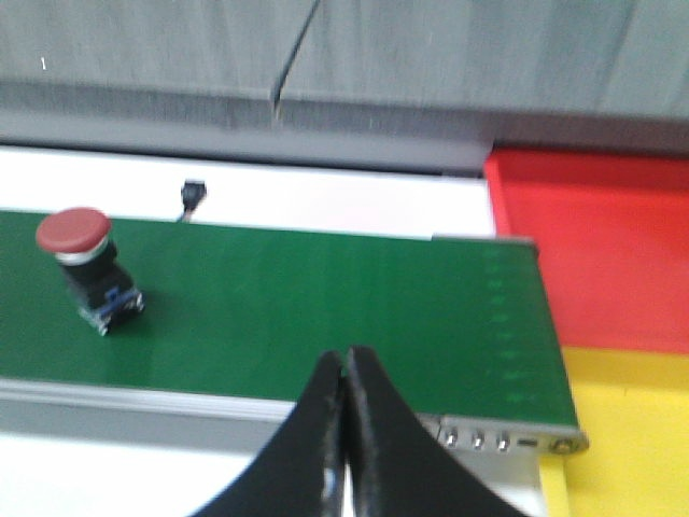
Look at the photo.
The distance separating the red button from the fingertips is 235 millimetres.
